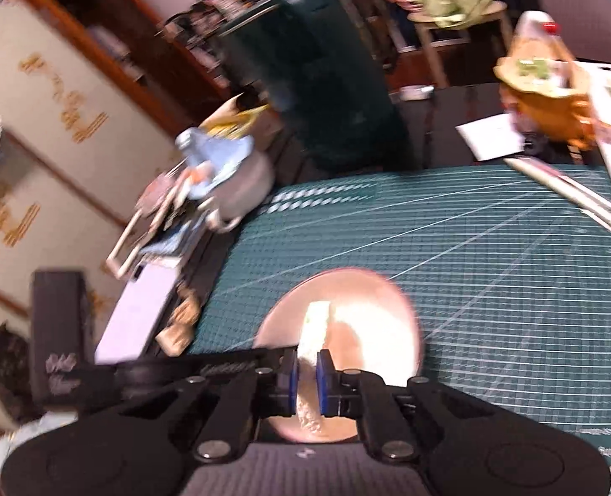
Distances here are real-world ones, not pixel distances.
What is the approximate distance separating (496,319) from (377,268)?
0.113 m

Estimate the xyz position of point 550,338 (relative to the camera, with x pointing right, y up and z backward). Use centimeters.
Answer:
(17.3, -5.8, -16.3)

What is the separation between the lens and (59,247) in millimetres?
1252

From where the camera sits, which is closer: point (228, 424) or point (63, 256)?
point (228, 424)

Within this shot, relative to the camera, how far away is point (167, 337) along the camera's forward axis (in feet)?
1.087

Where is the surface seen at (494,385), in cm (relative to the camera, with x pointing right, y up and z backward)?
(12.9, -8.9, -16.8)

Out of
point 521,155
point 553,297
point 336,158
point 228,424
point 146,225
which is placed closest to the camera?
point 228,424

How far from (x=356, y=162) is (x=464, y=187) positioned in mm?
139

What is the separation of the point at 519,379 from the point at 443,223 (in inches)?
5.99

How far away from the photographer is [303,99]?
0.310 m

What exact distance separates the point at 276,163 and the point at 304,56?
215 millimetres

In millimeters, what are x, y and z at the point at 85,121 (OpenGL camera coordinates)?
(-1252, 775, -1366)

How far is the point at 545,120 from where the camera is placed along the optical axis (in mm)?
219

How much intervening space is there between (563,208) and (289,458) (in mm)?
293

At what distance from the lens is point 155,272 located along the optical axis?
1.454 ft

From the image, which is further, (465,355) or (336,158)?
(336,158)

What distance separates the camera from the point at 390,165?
0.346 metres

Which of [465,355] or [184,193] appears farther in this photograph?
[184,193]

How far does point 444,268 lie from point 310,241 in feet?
0.471

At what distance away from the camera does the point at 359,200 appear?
0.333 meters

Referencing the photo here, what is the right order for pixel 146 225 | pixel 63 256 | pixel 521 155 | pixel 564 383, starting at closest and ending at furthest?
pixel 564 383 < pixel 521 155 < pixel 146 225 < pixel 63 256

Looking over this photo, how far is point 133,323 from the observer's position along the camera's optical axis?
399 mm

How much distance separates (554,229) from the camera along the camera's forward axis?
0.204m
